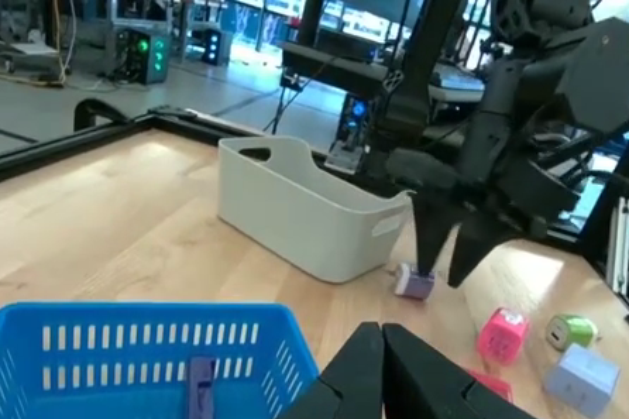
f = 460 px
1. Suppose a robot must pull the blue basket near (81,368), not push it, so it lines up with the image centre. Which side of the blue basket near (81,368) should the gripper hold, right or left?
right
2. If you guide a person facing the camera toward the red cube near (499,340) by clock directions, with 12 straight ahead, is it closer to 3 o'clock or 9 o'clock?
9 o'clock
